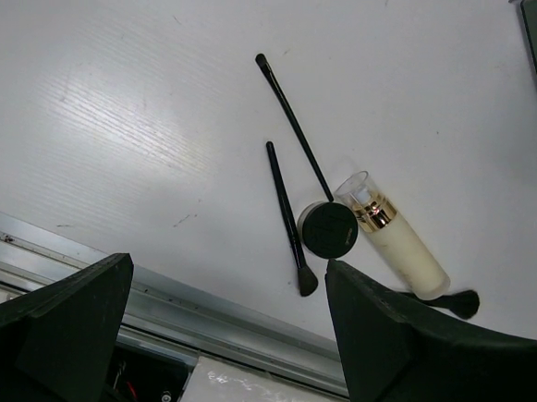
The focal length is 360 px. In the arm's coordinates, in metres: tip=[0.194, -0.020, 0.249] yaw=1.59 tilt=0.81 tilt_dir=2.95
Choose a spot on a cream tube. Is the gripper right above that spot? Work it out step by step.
Cream tube: at (384, 225)
Going straight down, the gripper lands at: (187, 218)
Offset right in the image ≈ 0.206 m
Offset up in the image ≈ -0.007 m
Image right, in the arm's axes = (cos(yaw), sin(yaw)) = (cos(1.59), sin(1.59)) = (-0.019, 1.000)
Image up, in the arm's axes = (-sin(yaw), cos(yaw)) = (-1.000, -0.019)
Move = offset right × image right + offset up × image up = 0.206 × (-0.019, 1.000) + (-0.007) × (-1.000, -0.019) = (0.003, 0.206) m
Goal = tip + move = (0.194, -0.020) + (0.003, 0.206) = (0.197, 0.186) m
Length of the move = √(0.003² + 0.206²) = 0.206 m
Lined up (within 0.02 m)? 0.206 ≥ 0.02, so no
